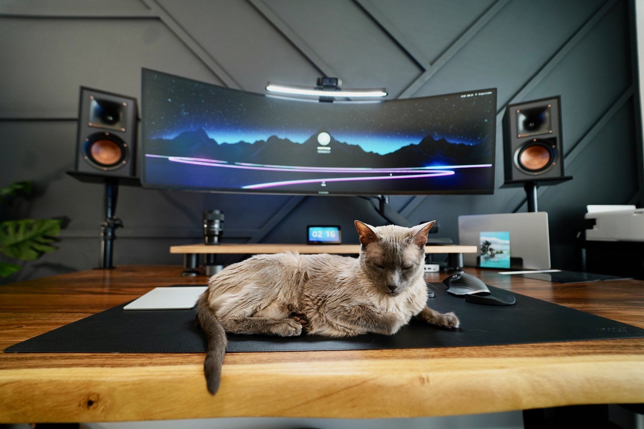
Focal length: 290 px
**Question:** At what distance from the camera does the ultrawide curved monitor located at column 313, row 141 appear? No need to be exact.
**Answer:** That's 1.01 m.

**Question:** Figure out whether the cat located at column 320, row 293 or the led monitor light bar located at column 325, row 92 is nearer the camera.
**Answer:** The cat is closer.

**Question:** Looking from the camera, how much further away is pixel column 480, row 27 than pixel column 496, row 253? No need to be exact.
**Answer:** 0.33 m more distance.

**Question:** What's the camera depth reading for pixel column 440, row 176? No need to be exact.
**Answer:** 0.99 m.

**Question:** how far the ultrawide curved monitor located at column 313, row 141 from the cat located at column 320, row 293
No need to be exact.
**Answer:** My estimate is 0.63 m.

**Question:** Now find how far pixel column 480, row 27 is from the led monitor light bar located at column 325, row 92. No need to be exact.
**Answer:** Close to 0.86 m.

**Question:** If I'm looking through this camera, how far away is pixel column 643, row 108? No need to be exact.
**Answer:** Approximately 1.30 m.

